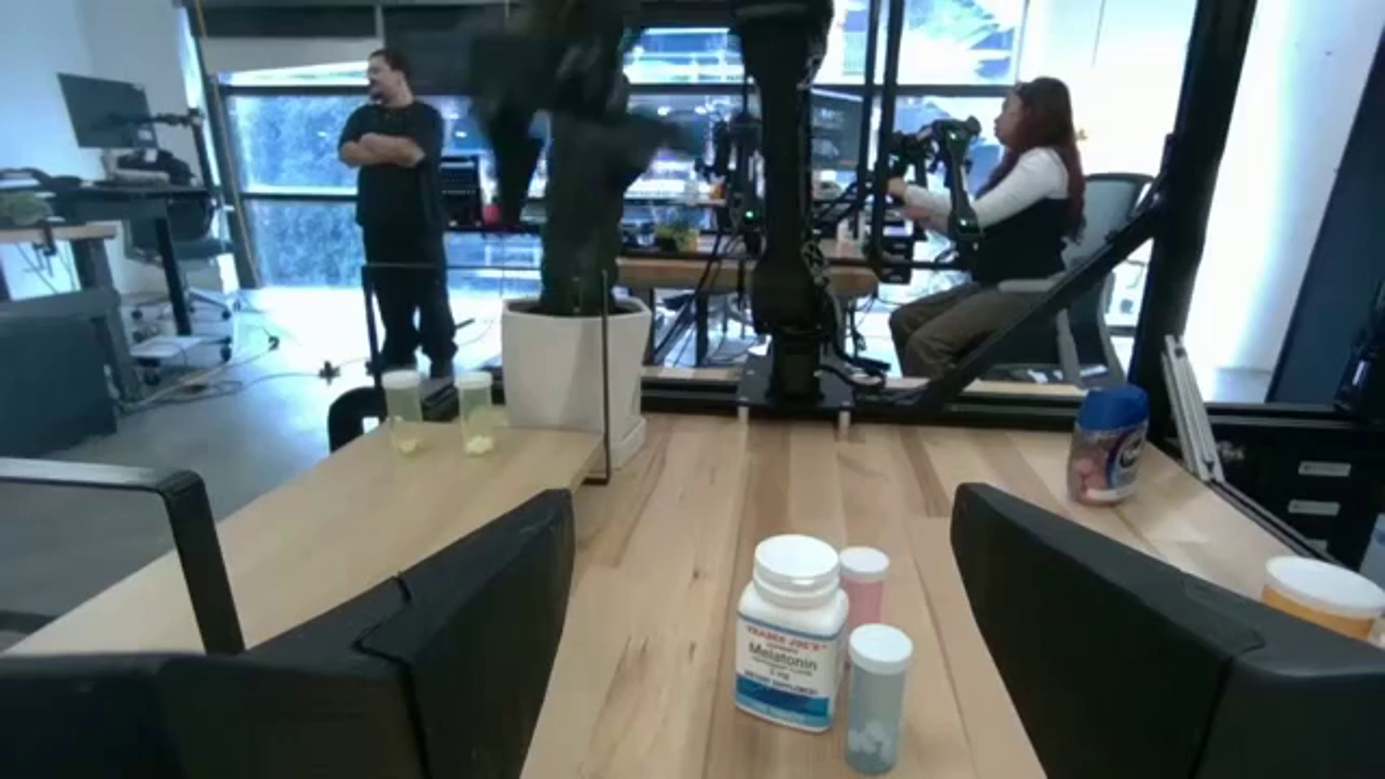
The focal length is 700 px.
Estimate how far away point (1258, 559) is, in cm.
48.7
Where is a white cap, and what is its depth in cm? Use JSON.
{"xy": [881, 648], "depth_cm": 29.6}
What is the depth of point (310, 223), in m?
4.520
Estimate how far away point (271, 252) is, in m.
4.543
